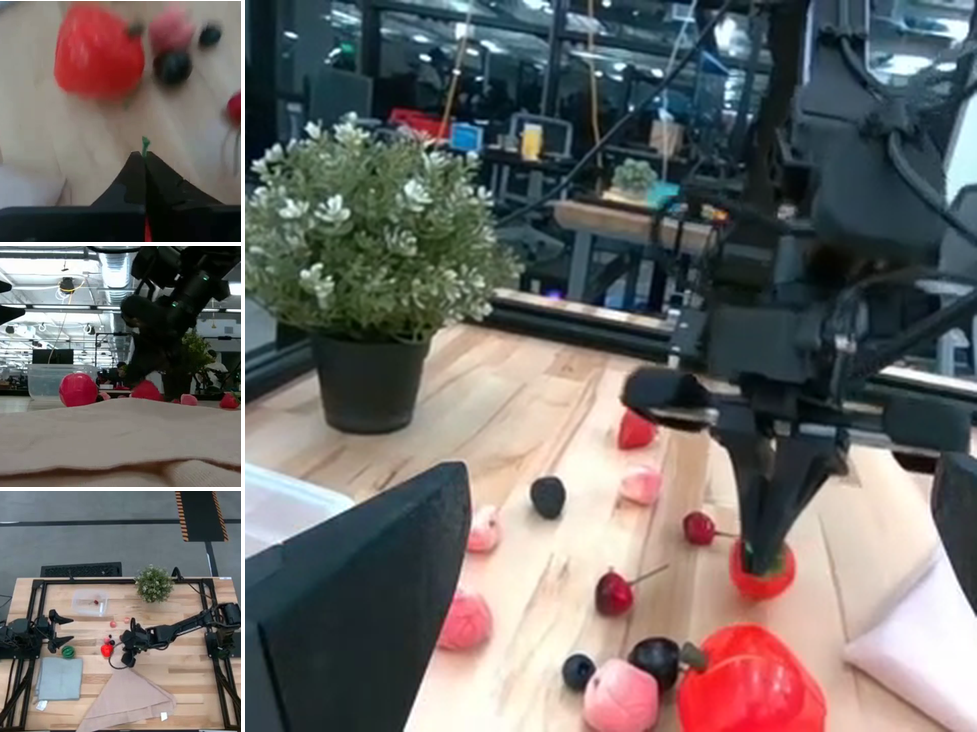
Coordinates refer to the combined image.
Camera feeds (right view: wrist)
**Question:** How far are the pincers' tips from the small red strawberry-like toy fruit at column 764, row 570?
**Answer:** 10.8 in

